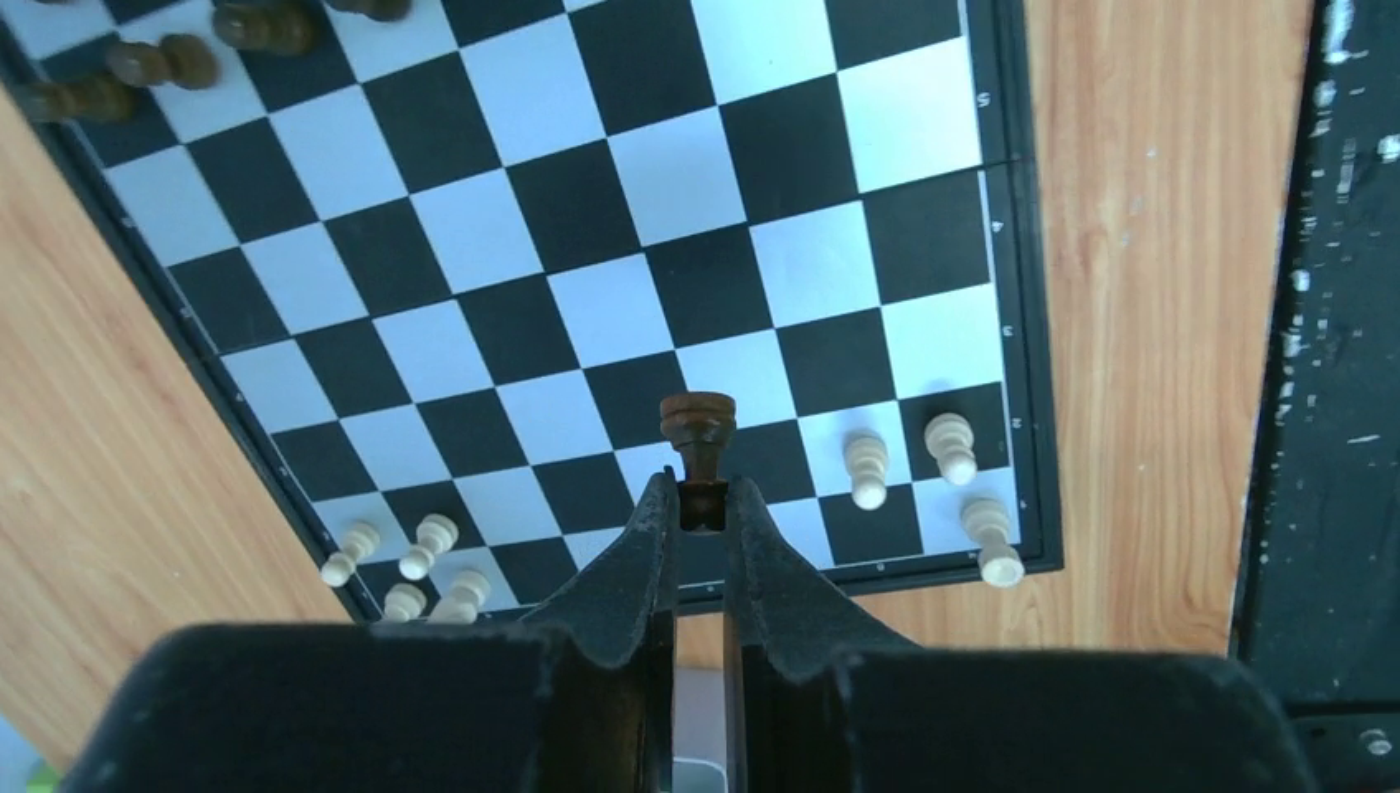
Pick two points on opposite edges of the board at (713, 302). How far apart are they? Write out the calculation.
True size ~ 32.0 cm
Edges: (156, 310), (1042, 298)
Size in pixels = sqrt((1042 - 156)**2 + (310 - 298)**2) = 886 px
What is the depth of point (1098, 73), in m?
0.213
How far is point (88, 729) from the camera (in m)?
0.449
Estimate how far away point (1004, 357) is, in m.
0.238
